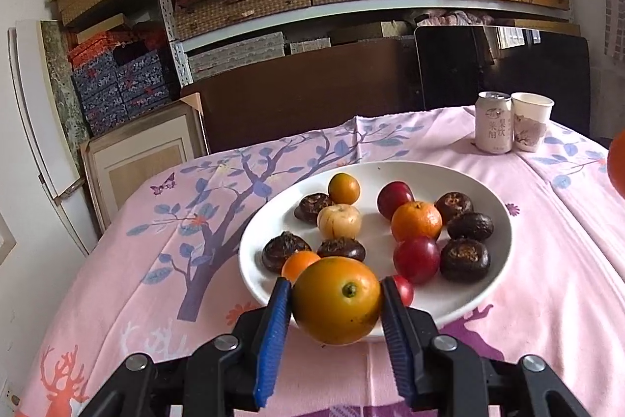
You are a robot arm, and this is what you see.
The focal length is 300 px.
Should the photographer's focus distance for the paper cup be set nearer or farther compared with that for the yellow-orange citrus?
Farther.

A box must be placed so both the yellow-orange citrus and the paper cup are to its right in the image. Which one should it sit just beside, the yellow-orange citrus or the paper cup?
The yellow-orange citrus.

Picture a shutter sliding up over the image from the bottom. Which gets covered first: the yellow-orange citrus or the paper cup?
The yellow-orange citrus.

Which side of the image is free of the white plate at pixel (497, 242), right or left?
Left.

Would the paper cup have a smaller row number than the yellow-orange citrus in an image array where row 0 is the top?
Yes.

Should the camera pan right to bring the white plate at pixel (497, 242) to the centre of the shot?
Yes.

